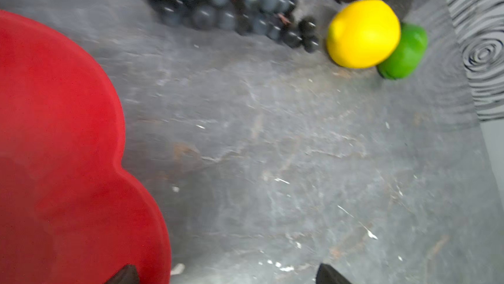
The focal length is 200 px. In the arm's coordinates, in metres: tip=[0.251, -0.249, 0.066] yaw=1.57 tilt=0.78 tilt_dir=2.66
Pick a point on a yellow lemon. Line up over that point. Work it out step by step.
Yellow lemon: at (364, 28)
Spot straight below the gripper: (195, 246)
Gap right in the image ≈ 0.165 m
Gap up in the image ≈ 0.200 m
Image right, in the arm's axes = (cos(yaw), sin(yaw)) = (cos(1.57), sin(1.57)) = (0.001, 1.000)
Image up, in the arm's axes = (-sin(yaw), cos(yaw)) = (-1.000, 0.001)
Move = gap right * image right + gap up * image up = 0.165 * (0.001, 1.000) + 0.200 * (-1.000, 0.001) = (-0.200, 0.165) m
Target = tip + move = (0.251, -0.249) + (-0.200, 0.165) = (0.051, -0.084) m
Length of the move = sqrt((-0.200)^2 + 0.165^2) = 0.259 m
Lined up to begin with (within 0.02 m)? 0.259 >= 0.02, so no
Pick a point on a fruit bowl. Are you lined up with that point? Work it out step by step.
Fruit bowl: at (54, 217)
Spot straight below the gripper: (195, 246)
Gap right in the image ≈ -0.084 m
Gap up in the image ≈ 0.024 m
Image right, in the arm's axes = (cos(yaw), sin(yaw)) = (cos(1.57), sin(1.57)) = (0.001, 1.000)
Image up, in the arm's axes = (-sin(yaw), cos(yaw)) = (-1.000, 0.001)
Move = gap right * image right + gap up * image up = -0.084 * (0.001, 1.000) + 0.024 * (-1.000, 0.001) = (-0.024, -0.084) m
Target = tip + move = (0.251, -0.249) + (-0.024, -0.084) = (0.227, -0.333) m
Length of the move = sqrt((-0.024)^2 + (-0.084)^2) = 0.087 m
Lined up (within 0.02 m)? 0.087 >= 0.02, so no
